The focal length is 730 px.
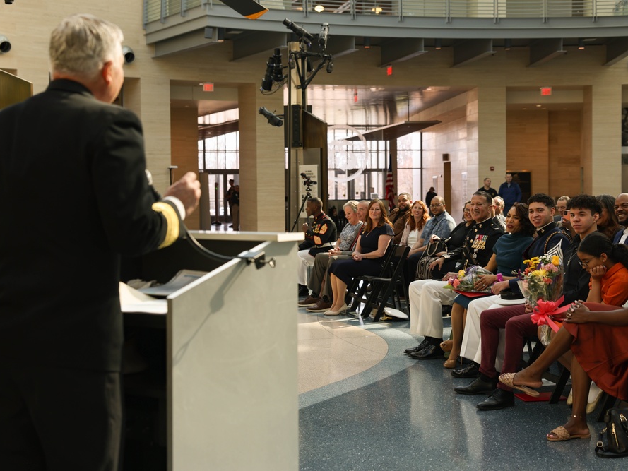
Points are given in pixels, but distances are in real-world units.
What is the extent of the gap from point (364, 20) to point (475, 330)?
13493mm

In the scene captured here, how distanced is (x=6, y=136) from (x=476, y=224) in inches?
216

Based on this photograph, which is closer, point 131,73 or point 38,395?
point 38,395

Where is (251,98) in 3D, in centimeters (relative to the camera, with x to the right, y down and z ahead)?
(-165, -364, 1945)

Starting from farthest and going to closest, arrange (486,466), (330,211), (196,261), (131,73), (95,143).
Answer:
(330,211)
(131,73)
(486,466)
(196,261)
(95,143)

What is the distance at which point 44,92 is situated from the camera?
1.85 metres

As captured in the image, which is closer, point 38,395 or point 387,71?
point 38,395

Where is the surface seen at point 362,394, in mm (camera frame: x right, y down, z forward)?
(334, 1104, 5076)

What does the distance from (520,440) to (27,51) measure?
54.0ft

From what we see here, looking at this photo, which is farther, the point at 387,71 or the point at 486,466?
the point at 387,71

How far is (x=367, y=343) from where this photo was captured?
697 centimetres

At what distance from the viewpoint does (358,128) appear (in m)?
28.6

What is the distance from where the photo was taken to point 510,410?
4.61 metres

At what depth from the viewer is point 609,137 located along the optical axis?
2029 cm

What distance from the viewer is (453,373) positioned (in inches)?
216

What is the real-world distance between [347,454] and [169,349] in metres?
2.04

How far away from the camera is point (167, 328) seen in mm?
2021

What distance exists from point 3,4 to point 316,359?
1454cm

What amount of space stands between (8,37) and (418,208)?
12.2 m

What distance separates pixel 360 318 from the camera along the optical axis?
852cm

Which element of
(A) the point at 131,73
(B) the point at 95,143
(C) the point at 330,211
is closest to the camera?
(B) the point at 95,143

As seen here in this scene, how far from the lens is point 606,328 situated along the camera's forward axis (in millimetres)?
3991

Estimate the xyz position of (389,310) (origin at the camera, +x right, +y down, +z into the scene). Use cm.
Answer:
(89, 88, 861)
